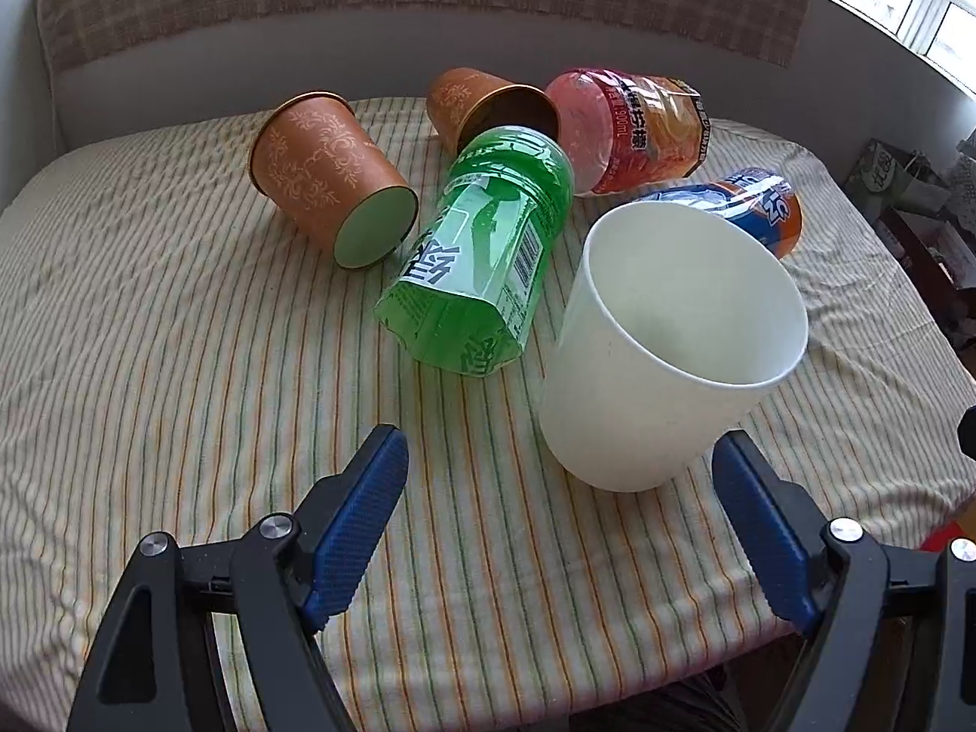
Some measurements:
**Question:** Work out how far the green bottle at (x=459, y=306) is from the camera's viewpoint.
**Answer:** about 6.4 inches

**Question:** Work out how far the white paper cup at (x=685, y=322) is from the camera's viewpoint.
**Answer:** about 7.3 inches

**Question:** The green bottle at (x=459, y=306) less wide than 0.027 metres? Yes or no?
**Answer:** no

